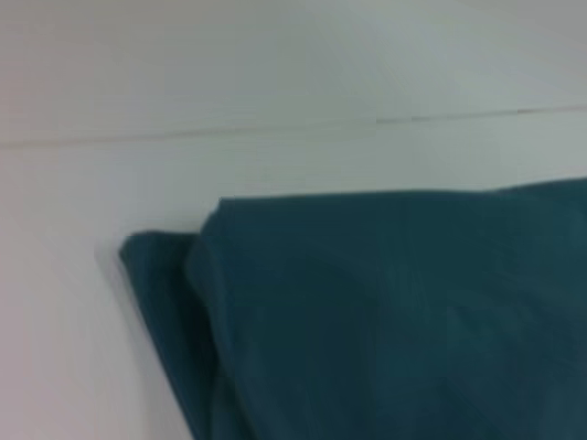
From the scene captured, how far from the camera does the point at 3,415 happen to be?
251 millimetres

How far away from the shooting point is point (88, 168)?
365 millimetres

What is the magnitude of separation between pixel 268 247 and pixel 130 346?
0.248 feet

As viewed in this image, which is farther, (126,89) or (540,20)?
(540,20)

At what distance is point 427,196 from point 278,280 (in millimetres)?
123

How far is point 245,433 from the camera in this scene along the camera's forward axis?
251 millimetres

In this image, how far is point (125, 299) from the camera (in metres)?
0.30

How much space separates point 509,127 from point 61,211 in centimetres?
35.0

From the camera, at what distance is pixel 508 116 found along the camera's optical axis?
0.54 metres

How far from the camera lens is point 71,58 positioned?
439 millimetres

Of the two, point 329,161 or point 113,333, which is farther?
point 329,161

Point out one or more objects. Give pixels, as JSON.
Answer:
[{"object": "shirt", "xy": [426, 330]}]

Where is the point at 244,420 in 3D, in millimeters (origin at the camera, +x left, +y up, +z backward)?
(18, -76, -254)

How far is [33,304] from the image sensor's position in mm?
291

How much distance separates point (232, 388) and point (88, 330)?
0.232 feet

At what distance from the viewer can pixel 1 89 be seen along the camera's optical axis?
1.302 ft

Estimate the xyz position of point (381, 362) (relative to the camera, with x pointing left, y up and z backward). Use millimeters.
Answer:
(-36, -59, -278)

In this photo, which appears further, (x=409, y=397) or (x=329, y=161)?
(x=329, y=161)
